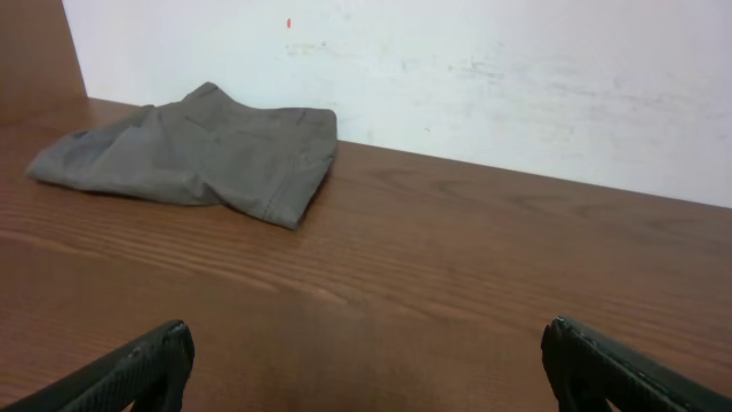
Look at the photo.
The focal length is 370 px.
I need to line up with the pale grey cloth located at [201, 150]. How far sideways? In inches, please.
Maybe 8.2 inches left.

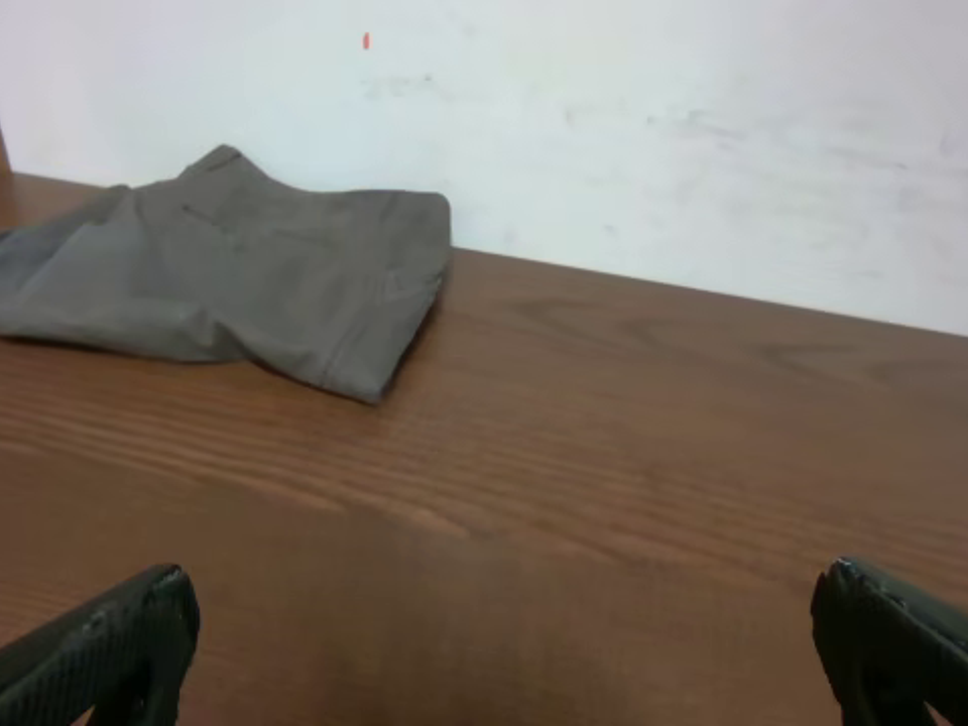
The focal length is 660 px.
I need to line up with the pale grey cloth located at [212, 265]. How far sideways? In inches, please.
Maybe 8.2 inches left.

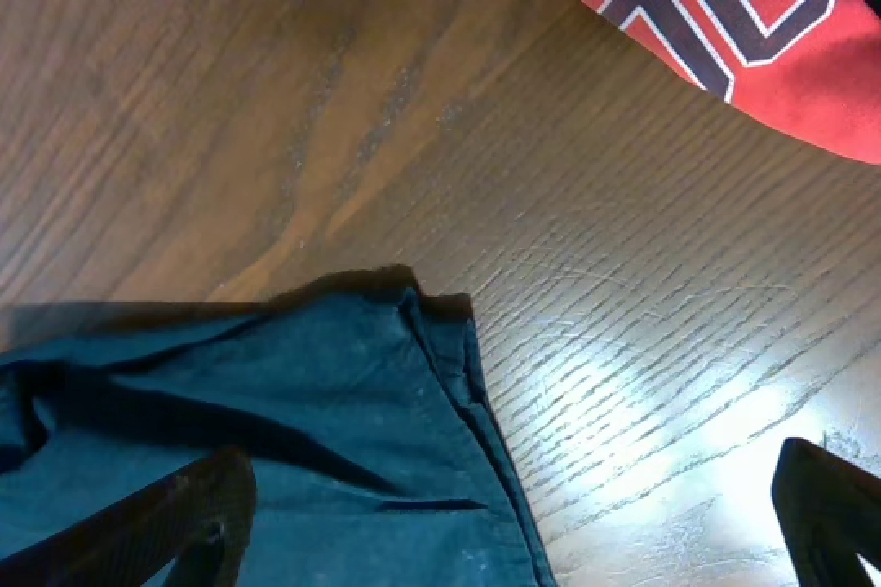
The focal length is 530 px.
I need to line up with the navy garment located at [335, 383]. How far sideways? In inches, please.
Maybe 2.9 inches left.

